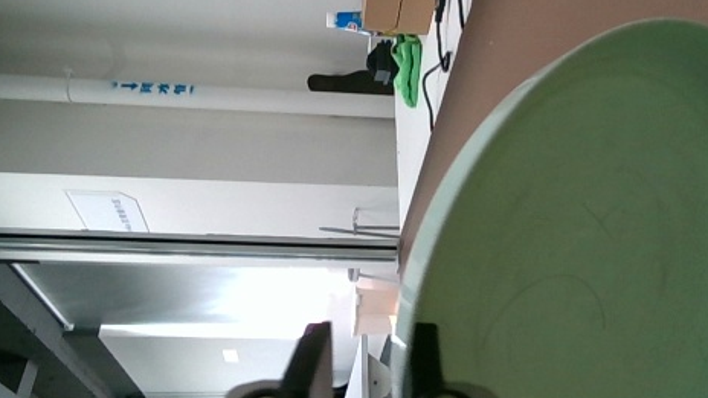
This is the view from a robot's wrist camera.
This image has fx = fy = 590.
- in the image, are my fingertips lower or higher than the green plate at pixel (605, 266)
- The fingertips are lower in the image.
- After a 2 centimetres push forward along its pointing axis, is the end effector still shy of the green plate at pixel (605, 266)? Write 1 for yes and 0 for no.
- 1
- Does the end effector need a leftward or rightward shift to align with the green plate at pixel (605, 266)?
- Right, judging by the image.
